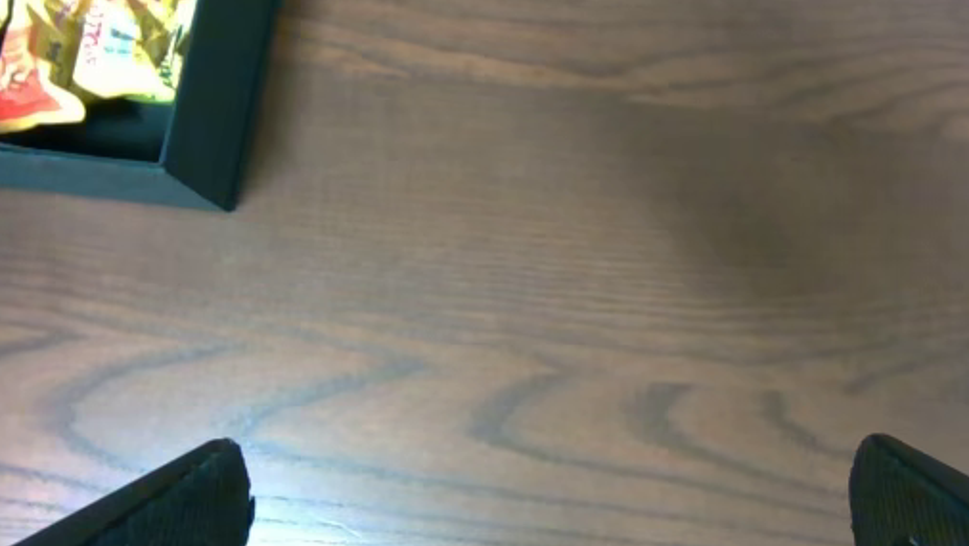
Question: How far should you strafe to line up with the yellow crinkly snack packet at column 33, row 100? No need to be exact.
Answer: It's 28 centimeters left.

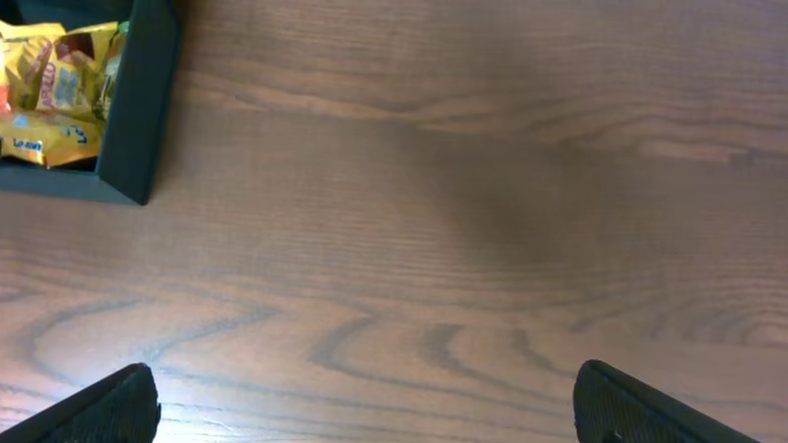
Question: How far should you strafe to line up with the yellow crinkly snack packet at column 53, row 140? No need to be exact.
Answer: It's 21 centimeters left.

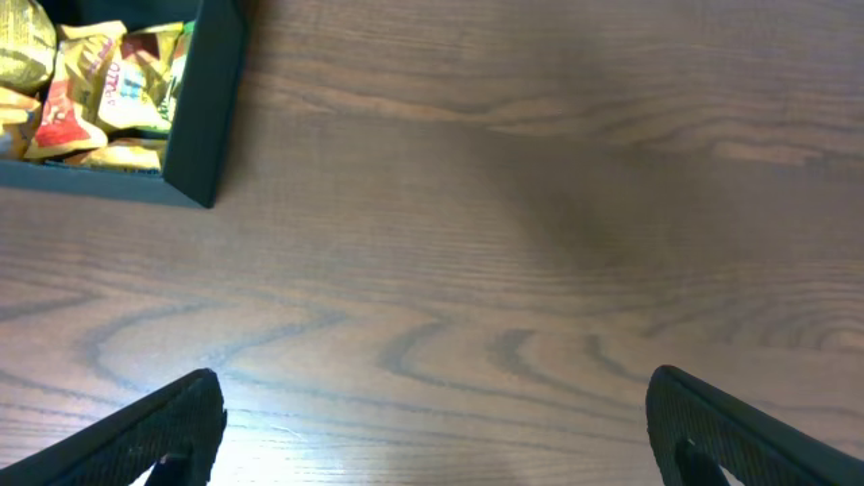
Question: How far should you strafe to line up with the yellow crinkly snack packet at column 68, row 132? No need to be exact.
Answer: It's 28 centimeters left.

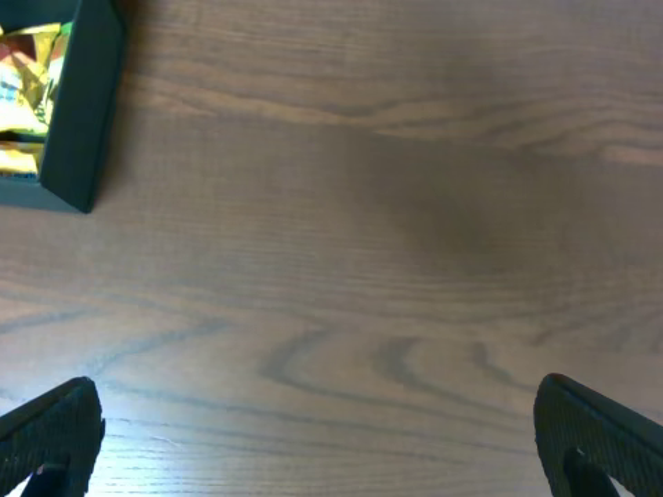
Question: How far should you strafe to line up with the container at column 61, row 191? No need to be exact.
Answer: It's 18 centimeters left.

